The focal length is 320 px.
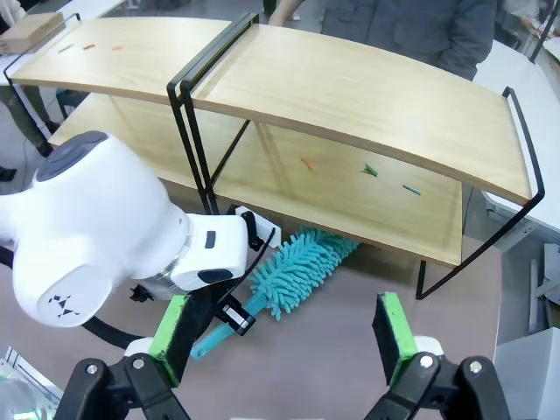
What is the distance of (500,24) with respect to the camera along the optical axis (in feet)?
6.80

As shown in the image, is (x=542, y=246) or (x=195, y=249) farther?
(x=542, y=246)

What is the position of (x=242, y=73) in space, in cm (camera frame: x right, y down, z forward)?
(-4.3, -16.4, 33.7)

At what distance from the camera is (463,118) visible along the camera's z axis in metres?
0.32

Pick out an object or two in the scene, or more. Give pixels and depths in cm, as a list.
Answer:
- shelves (350,87): 33.1 cm

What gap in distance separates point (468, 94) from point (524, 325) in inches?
71.25

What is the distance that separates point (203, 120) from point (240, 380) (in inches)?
18.48

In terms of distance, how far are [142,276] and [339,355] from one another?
1.266ft

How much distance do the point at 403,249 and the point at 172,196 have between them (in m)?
0.48

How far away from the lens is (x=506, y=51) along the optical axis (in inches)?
45.47

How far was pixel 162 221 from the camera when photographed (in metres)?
0.25

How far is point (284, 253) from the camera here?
51.3 centimetres

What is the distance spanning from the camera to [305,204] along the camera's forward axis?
1.528 ft

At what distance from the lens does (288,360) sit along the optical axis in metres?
0.50

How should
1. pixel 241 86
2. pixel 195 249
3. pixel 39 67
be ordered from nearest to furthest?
pixel 195 249 < pixel 241 86 < pixel 39 67

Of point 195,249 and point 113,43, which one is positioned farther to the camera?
point 113,43

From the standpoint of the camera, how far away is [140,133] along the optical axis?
53.9 centimetres

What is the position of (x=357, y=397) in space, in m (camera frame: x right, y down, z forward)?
(0.133, 0.310, 0.468)
